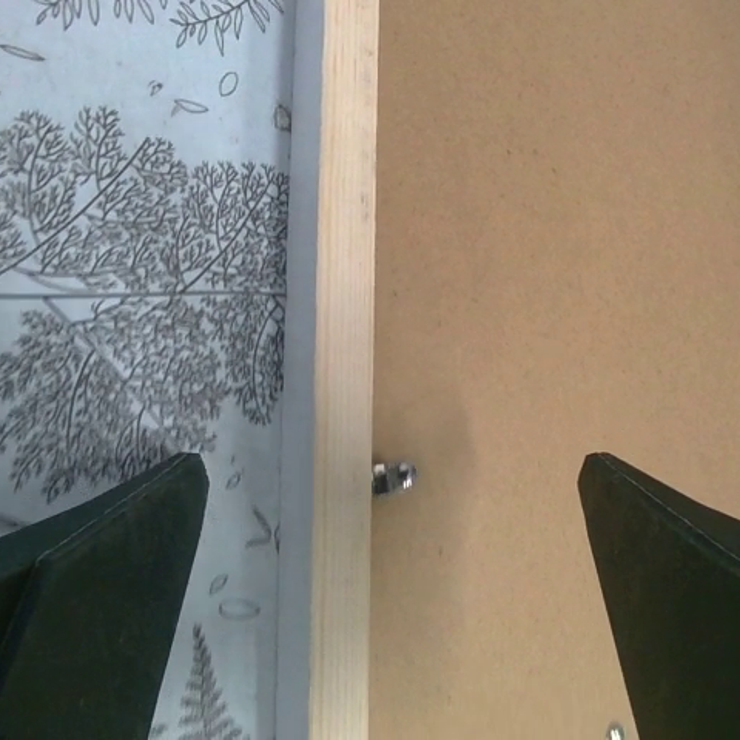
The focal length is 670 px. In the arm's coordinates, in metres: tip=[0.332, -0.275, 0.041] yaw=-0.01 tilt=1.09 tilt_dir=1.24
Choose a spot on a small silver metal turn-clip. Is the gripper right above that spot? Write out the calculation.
Small silver metal turn-clip: at (390, 477)
Spot straight below the gripper: (358, 460)
Offset right in the image ≈ 0.012 m
Offset up in the image ≈ -0.004 m
Image right, in the arm's axes = (cos(yaw), sin(yaw)) = (cos(-0.01), sin(-0.01)) = (1.000, -0.010)
Image up, in the arm's axes = (-sin(yaw), cos(yaw)) = (0.010, 1.000)
Move = offset right × image right + offset up × image up = 0.012 × (1.000, -0.010) + (-0.004) × (0.010, 1.000) = (0.012, -0.004) m
Target = tip + move = (0.332, -0.275) + (0.012, -0.004) = (0.344, -0.279) m
Distance to move = √(0.012² + (-0.004)²) = 0.013 m
Lined up (within 0.02 m)? 0.013 < 0.02, so yes
